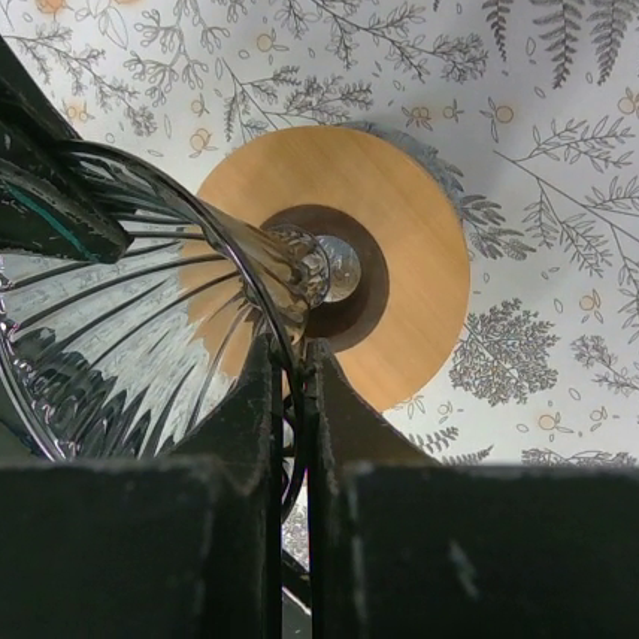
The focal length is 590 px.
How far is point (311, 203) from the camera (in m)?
0.225
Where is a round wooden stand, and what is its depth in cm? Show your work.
Position in the image: (339, 182)
Edge pixels: (274, 133), (448, 355)
Apparent size = sqrt((448 - 274)^2 + (355 - 133)^2) = 282 px
True size: about 10.8 cm
Depth = focal length * true size / apparent size = 590 * 10.8 / 282 = 22.6 cm
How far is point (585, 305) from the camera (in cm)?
30.6
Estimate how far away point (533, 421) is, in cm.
33.0
